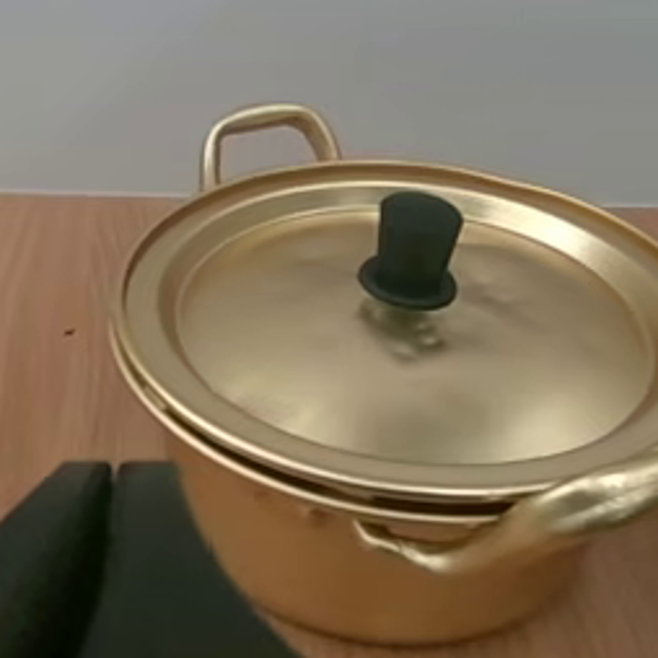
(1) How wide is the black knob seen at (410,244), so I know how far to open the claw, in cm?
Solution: 2.1 centimeters
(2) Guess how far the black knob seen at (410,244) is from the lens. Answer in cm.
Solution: 27.2 centimeters
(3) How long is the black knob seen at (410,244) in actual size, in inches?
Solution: 1.3 inches
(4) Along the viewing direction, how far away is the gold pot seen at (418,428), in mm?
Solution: 242 millimeters
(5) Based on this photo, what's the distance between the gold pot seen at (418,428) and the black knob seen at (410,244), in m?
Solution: 0.054 meters
